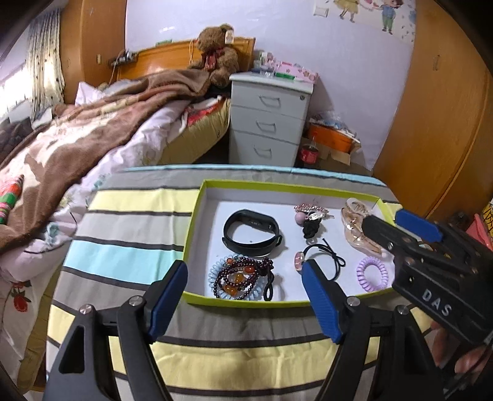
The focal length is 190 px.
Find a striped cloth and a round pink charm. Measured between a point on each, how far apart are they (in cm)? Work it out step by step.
Striped cloth: pixel (225, 354), depth ≈ 13.5 cm
Round pink charm: pixel (300, 256), depth ≈ 19.2 cm
Gap in the image plane ≈ 11.1 cm
Depth gap = 19.2 - 13.5 = 5.7 cm
Straight-line distance = sqrt(gap in the image plane^2 + depth gap^2) = sqrt(11.1^2 + 5.7^2) = 12.5 cm
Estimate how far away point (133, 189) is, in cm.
26.6
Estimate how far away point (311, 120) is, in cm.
107.3
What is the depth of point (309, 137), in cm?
104.2
